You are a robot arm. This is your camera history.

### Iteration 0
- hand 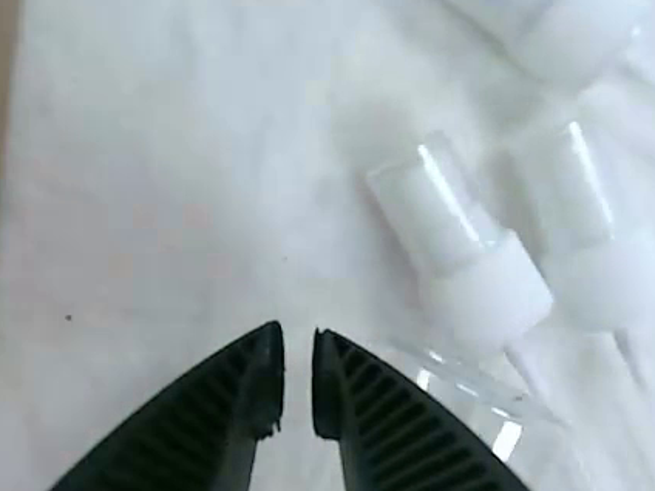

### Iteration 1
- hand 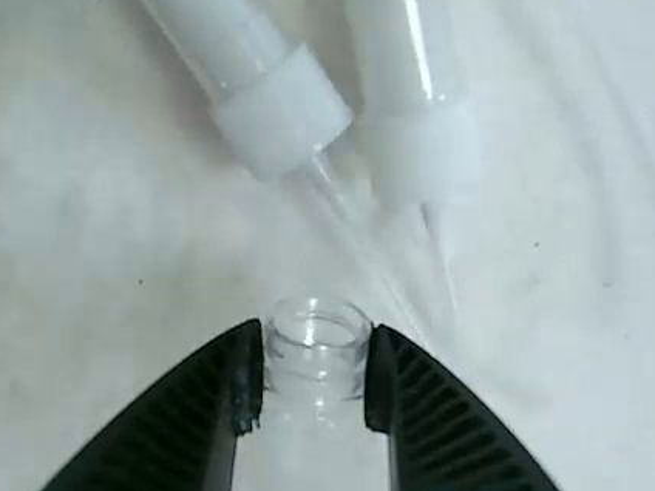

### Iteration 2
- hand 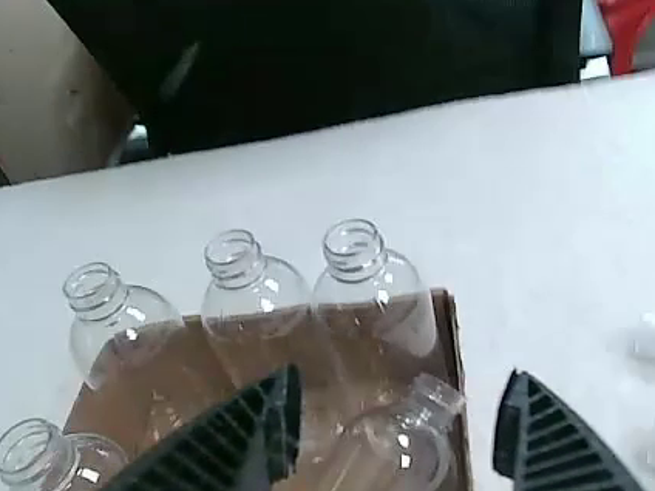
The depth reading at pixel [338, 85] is 72.1 centimetres.
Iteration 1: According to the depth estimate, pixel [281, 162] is 14.1 centimetres from the camera.
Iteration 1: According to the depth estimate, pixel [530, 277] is 16.5 centimetres from the camera.
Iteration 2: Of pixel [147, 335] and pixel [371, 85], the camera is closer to pixel [147, 335].
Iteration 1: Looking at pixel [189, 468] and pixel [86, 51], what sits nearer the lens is pixel [189, 468].
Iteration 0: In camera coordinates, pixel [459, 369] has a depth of 15.8 centimetres.
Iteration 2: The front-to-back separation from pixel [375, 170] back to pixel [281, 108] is 27.7 centimetres.
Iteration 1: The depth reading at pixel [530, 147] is 15.3 centimetres.
